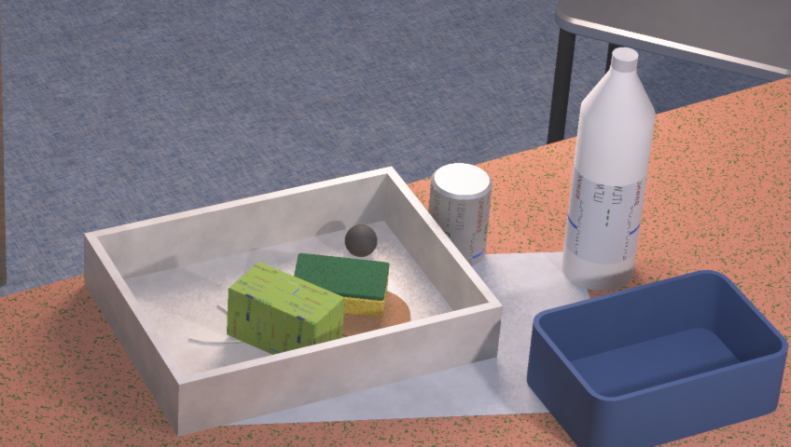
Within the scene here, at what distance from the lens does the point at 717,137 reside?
12.158 feet

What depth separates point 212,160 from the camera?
503.9 cm

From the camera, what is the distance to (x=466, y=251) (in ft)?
11.21

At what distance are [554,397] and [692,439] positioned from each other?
16.3 cm

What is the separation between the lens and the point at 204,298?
335.2 centimetres

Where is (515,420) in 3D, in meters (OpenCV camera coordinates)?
(0.136, 0.224, 3.210)

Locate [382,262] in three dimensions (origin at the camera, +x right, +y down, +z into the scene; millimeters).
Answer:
(-15, 46, 3372)

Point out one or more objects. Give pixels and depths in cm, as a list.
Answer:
- bin (656, 362): 330.6 cm
- ball (361, 240): 341.1 cm

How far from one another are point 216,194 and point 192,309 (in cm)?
163.2

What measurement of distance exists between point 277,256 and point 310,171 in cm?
160.7

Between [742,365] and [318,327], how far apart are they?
1.576 ft

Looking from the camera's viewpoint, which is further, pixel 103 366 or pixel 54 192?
pixel 54 192

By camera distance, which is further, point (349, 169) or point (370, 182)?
point (349, 169)

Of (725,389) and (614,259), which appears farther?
(614,259)

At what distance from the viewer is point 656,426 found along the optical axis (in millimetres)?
3168

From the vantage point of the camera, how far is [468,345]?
10.725 ft

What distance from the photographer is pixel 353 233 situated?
341.6 cm

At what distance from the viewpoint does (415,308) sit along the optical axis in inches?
132.33
